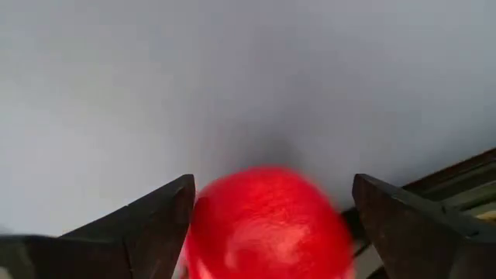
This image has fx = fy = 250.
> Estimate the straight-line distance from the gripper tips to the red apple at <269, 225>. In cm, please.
Right now, the red apple at <269, 225> is 1.9 cm from the gripper tips.
